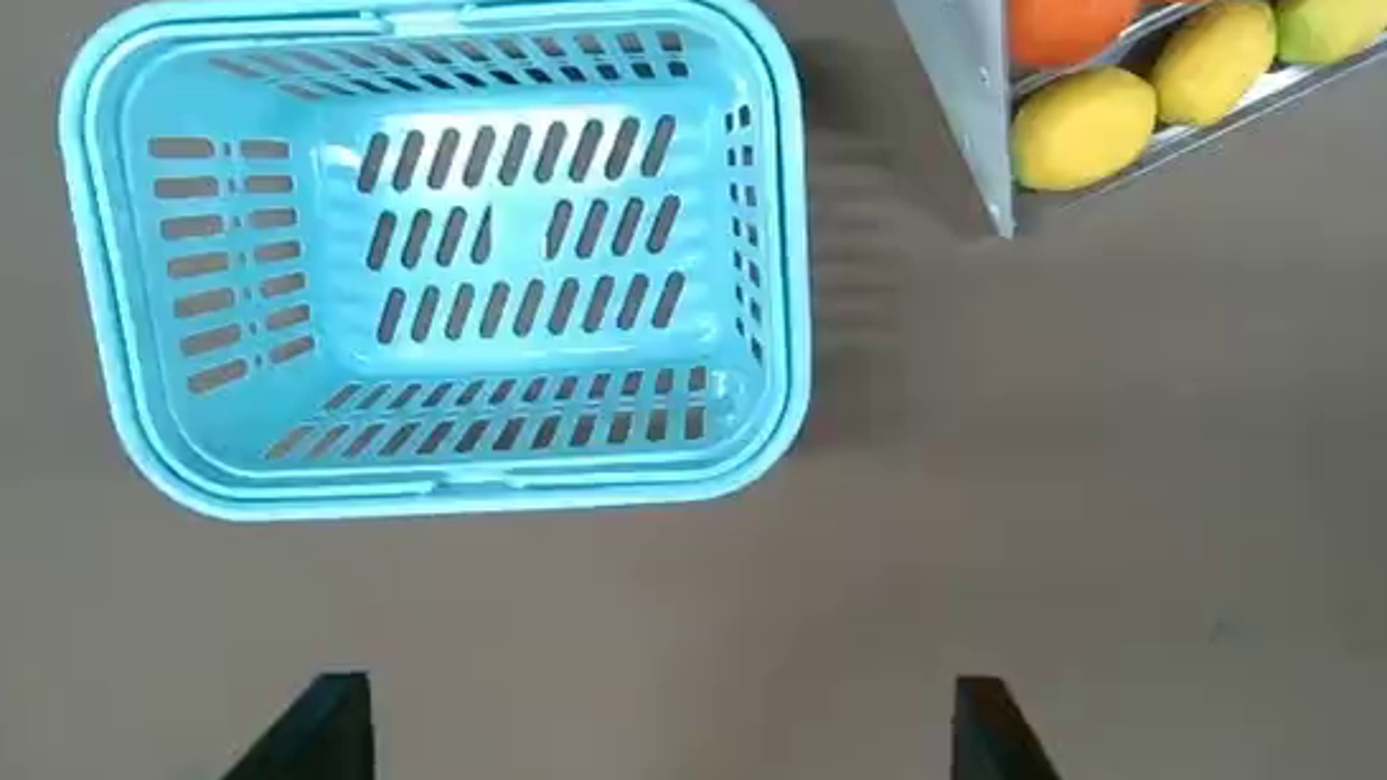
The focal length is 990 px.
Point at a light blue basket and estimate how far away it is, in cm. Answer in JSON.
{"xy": [438, 250], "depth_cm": 61.0}
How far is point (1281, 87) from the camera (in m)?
0.586
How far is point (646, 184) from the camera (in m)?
0.602
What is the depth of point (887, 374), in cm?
62.5
